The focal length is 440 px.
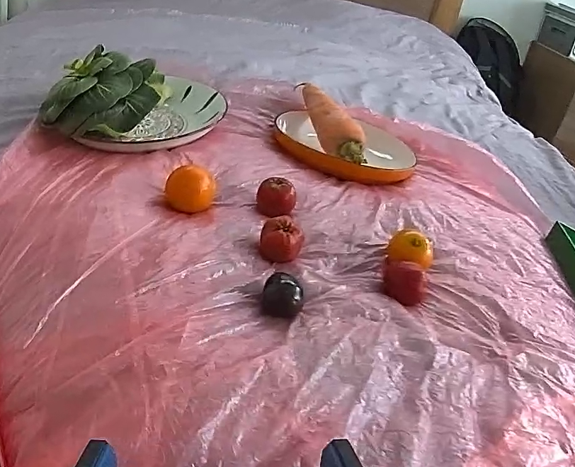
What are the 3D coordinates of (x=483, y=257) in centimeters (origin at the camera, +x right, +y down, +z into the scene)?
(18.5, 1.4, 38.2)

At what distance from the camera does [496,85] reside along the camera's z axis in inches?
63.78

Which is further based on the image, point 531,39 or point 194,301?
point 531,39

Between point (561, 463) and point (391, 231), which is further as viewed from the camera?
point (391, 231)

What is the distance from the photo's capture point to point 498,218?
46.5 cm

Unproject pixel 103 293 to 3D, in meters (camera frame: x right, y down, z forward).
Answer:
(-0.106, 0.032, 0.234)

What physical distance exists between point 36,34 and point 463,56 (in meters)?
1.375

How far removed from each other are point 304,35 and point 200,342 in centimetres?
104.1

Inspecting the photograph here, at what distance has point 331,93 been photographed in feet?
2.261

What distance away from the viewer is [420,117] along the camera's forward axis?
751mm

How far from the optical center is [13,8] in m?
1.397

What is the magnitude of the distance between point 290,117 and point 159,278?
0.336 meters

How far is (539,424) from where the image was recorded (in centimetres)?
23.4

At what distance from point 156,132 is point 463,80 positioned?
3.748 feet

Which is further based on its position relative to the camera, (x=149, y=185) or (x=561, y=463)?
(x=149, y=185)

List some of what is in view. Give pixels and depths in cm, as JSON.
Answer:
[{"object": "red fruit", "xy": [403, 281], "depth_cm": 30.6}, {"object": "orange dish", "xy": [387, 152], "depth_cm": 53.1}, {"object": "pink plastic sheet", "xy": [184, 383], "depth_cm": 19.8}, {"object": "dark plum", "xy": [282, 294], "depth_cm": 26.1}]

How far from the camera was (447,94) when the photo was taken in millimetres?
1049

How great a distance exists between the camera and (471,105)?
108.7 cm
